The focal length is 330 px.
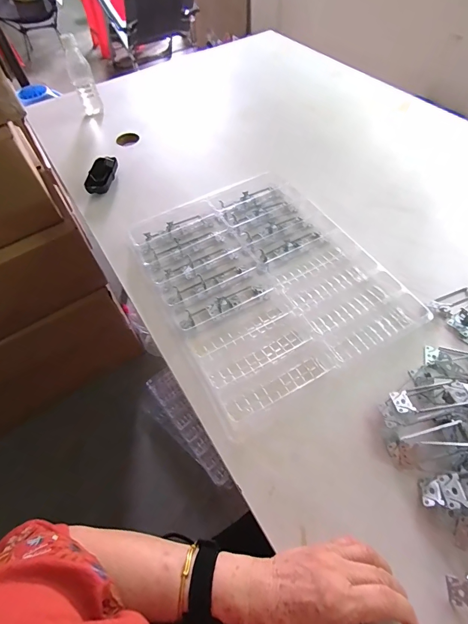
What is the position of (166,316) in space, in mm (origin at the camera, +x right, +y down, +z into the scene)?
(-107, 8, 531)

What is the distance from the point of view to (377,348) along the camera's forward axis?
48.0cm

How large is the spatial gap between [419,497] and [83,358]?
1180 millimetres

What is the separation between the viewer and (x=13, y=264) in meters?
0.790

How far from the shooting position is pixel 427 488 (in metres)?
0.381

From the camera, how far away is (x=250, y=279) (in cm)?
57.0

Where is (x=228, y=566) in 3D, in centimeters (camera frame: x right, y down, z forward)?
(-0.5, 25.3, 33.1)

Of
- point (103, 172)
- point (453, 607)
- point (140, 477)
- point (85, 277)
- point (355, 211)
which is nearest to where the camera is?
point (453, 607)

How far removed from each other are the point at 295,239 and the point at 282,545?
0.471 meters

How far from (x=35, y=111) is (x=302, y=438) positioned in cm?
110.9

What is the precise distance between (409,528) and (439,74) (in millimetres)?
1755

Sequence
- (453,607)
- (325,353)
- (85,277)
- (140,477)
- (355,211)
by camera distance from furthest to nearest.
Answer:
(140,477)
(85,277)
(355,211)
(325,353)
(453,607)

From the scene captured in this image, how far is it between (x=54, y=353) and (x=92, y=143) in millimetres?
738

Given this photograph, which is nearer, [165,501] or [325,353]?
[325,353]

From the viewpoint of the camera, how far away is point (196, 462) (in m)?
1.050

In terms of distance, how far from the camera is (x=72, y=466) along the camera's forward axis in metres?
1.317

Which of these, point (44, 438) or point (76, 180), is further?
point (44, 438)

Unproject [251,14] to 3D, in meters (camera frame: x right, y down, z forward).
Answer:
(0.112, -1.926, 2.154)

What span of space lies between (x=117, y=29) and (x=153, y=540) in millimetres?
2683

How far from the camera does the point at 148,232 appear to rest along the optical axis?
0.612m

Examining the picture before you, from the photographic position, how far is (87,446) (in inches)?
52.65

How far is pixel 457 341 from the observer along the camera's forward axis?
48.9 centimetres

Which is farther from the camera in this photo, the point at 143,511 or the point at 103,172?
the point at 143,511
